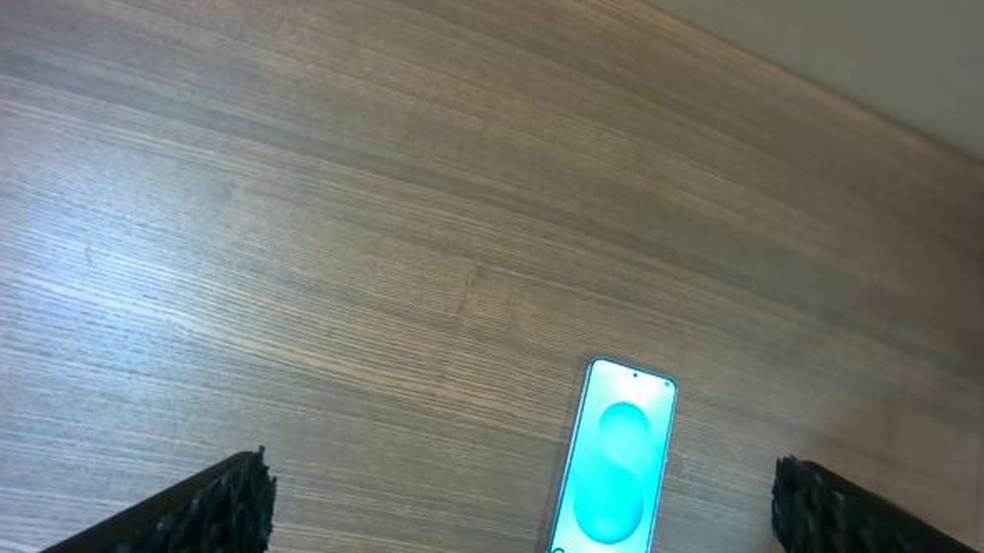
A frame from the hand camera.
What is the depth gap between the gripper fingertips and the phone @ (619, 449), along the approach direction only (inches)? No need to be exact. approx. 9 in
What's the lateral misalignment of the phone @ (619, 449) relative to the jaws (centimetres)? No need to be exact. right 6 cm
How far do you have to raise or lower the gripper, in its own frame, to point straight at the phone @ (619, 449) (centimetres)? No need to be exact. down 19 cm
